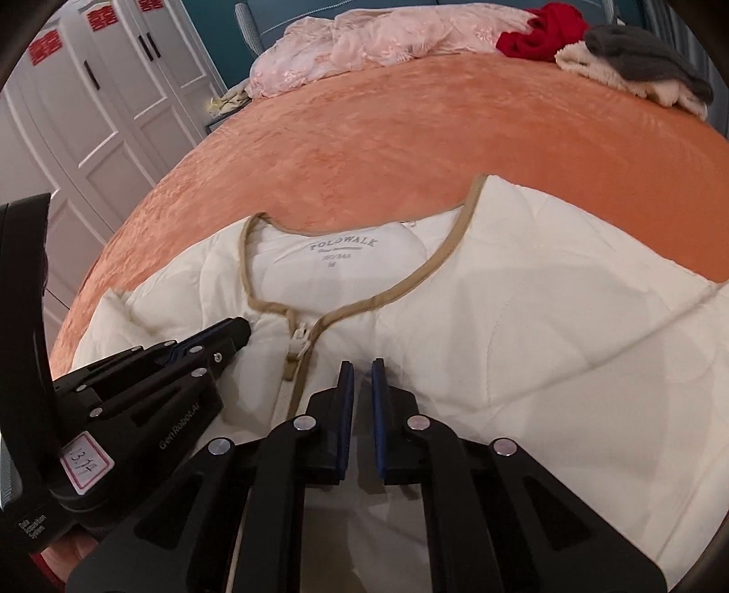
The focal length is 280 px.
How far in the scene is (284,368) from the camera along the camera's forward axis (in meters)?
0.127

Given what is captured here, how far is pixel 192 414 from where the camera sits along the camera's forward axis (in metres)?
0.081

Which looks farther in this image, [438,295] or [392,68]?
[392,68]

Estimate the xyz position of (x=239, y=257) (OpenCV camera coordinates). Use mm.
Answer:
(-84, -26, 173)

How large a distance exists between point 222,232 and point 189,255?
3.2cm

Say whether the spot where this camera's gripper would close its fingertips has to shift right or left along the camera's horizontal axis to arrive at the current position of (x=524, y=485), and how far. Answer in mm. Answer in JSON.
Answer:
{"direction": "right", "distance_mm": 39}

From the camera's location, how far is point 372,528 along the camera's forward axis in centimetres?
7.9

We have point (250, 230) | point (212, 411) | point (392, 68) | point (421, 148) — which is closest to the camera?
point (212, 411)

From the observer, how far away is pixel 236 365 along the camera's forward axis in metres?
0.135

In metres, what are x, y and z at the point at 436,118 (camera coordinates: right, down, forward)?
(0.083, -0.208, 0.274)

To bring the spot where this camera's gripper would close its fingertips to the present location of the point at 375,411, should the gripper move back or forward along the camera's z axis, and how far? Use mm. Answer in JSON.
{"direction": "back", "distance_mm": 44}

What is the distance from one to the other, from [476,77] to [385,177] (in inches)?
15.54

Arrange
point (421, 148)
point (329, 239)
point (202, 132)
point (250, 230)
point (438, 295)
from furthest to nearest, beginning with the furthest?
point (202, 132) > point (421, 148) > point (250, 230) > point (329, 239) > point (438, 295)

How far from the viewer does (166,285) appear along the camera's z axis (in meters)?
0.176

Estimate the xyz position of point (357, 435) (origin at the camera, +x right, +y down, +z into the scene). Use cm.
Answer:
(-0.3, 5.6, 10.3)

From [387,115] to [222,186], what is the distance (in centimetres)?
24.7

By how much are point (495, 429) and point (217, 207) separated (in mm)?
350

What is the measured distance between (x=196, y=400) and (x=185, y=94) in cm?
185.5

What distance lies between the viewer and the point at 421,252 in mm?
136

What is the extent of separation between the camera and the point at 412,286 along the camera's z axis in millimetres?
125

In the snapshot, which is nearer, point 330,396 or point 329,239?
point 330,396

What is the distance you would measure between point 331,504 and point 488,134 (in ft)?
1.014

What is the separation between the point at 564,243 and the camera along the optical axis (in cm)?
10.0

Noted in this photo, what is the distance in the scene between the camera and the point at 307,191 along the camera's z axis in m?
0.245

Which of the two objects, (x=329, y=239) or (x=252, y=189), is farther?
(x=252, y=189)

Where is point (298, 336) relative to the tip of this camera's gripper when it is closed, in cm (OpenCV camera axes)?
(-3.4, -1.7, 0.3)

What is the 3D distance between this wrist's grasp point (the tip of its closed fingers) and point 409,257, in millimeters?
60
